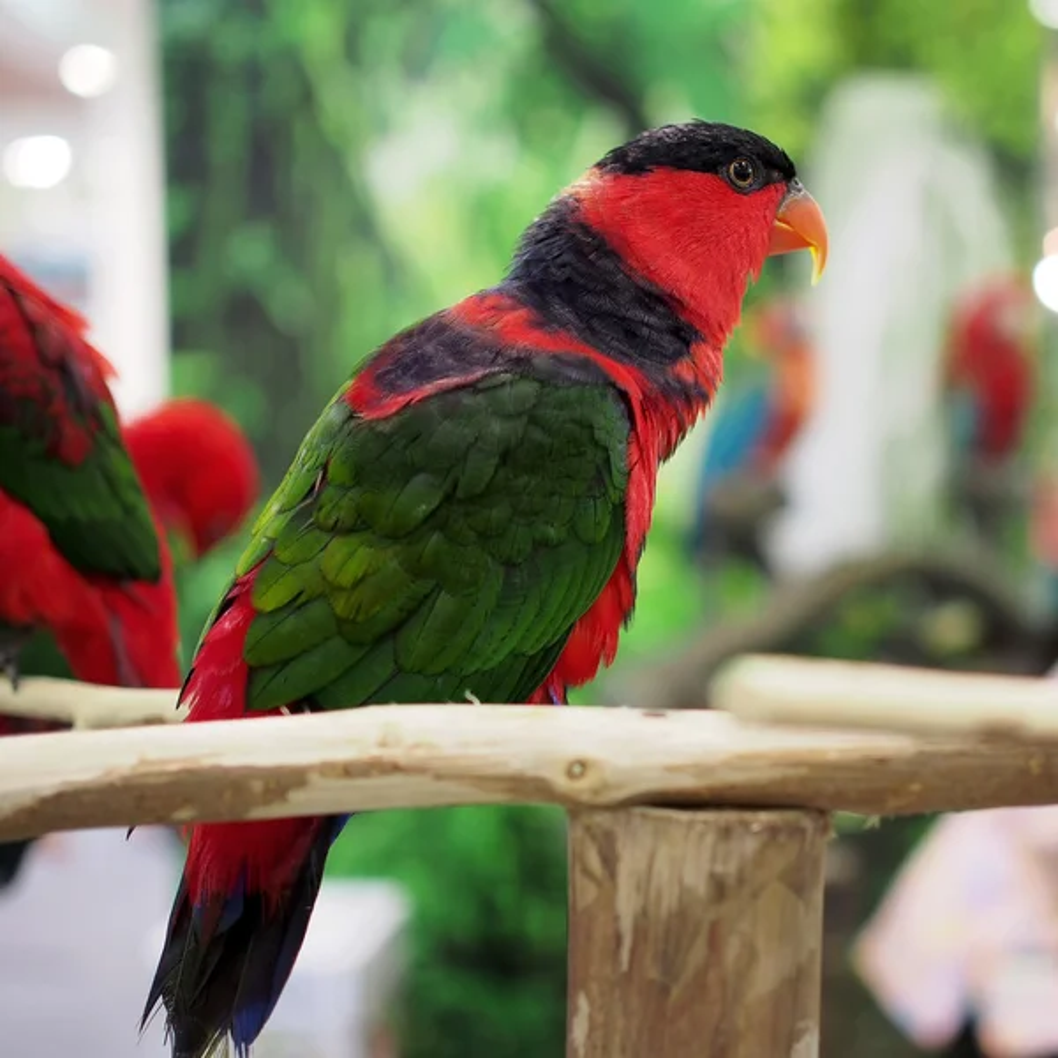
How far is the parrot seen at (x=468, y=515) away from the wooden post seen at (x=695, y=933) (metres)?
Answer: 0.117m
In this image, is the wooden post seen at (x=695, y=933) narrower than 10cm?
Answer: yes
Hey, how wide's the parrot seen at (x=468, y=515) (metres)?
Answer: 0.091m
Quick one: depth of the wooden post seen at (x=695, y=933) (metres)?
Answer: 0.420m
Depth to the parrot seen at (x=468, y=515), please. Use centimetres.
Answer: 46.3cm
